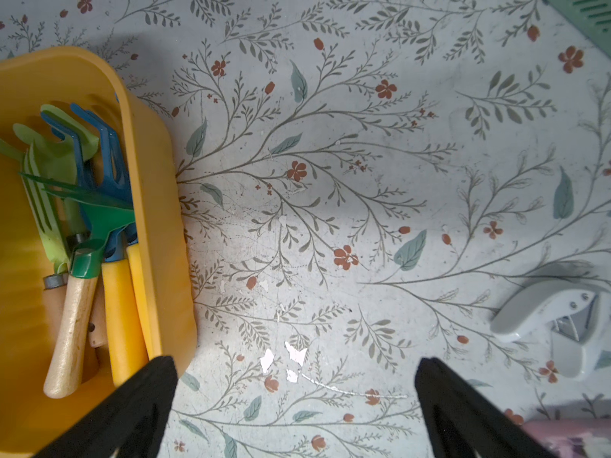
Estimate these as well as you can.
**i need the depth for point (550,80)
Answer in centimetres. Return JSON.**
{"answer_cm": 19.4}

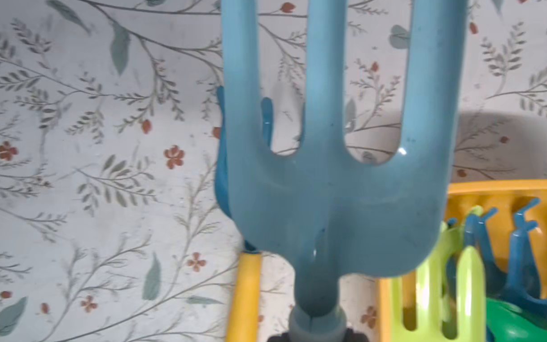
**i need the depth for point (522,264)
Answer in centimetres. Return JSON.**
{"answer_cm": 20.5}

